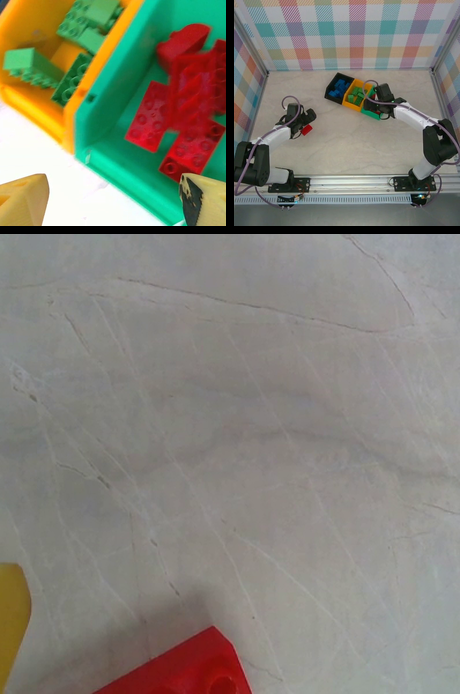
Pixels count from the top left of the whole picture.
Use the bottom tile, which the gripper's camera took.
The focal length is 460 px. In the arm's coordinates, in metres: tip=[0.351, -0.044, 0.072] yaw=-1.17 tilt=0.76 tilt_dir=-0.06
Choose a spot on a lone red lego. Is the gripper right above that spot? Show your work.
Lone red lego: pixel (183, 668)
Spot straight below the gripper: (188, 564)
Error right in the image ≈ -0.005 m
Error up in the image ≈ -0.025 m
Image right, in the arm's axes = (cos(yaw), sin(yaw)) = (cos(-1.17), sin(-1.17)) = (0.390, -0.921)
Image up, in the arm's axes = (-sin(yaw), cos(yaw)) = (0.921, 0.390)
Move = error right * image right + error up * image up = -0.005 * (0.390, -0.921) + (-0.025) * (0.921, 0.390) = (-0.025, -0.005) m
Goal = tip + move = (0.351, -0.044) + (-0.025, -0.005) = (0.326, -0.049) m
Length of the move = sqrt((-0.025)^2 + (-0.005)^2) = 0.025 m
Lined up (within 0.02 m)? 0.025 >= 0.02, so no
